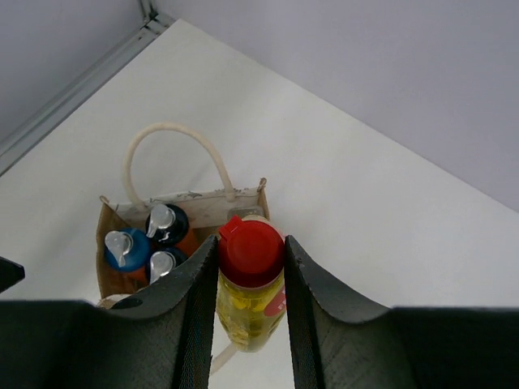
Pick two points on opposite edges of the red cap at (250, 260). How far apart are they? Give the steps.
Actual size ≈ 2.7 cm
Edge pixels: (249, 287), (252, 221)
Size in the image = √((252 − 249)² + (287 − 221)²) = 66 px
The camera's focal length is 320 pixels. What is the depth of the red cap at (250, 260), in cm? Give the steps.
Distance from the camera = focal length × actual size ÷ size in the image = 320 × 2.7 ÷ 66 = 13.1 cm
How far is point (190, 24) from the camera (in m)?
0.724
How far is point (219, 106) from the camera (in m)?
0.646
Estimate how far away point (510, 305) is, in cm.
53.8
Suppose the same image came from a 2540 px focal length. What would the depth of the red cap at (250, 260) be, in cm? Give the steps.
Distance from the camera = focal length × actual size ÷ size in the image = 2540 × 2.7 ÷ 66 = 103.9 cm
